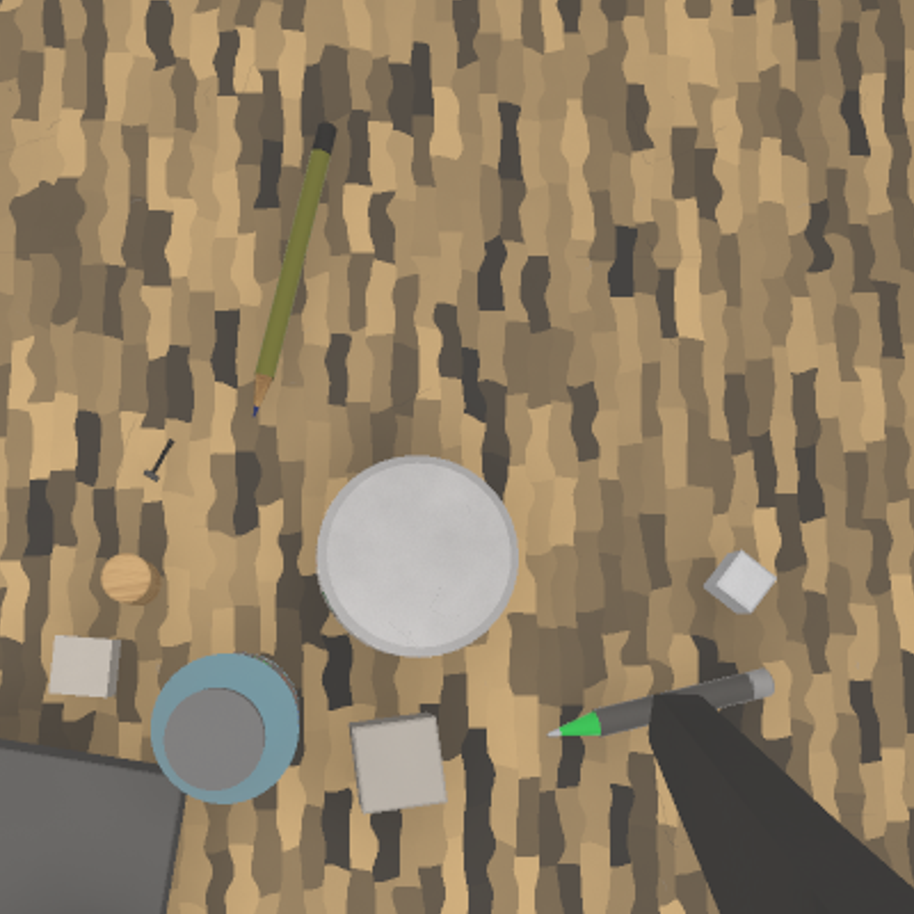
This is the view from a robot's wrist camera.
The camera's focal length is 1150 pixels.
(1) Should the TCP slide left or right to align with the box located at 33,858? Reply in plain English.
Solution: To bring the tool in line with the box located at 33,858, nudge it left.
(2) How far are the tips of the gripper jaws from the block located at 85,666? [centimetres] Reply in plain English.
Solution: The block located at 85,666 sits 34.0 centimeters from the gripper's fingertips.
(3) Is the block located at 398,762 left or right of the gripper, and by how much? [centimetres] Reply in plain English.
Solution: With respect to the gripper tips, the lateral displacement of the block located at 398,762 is 2.8 centimeters to the right.
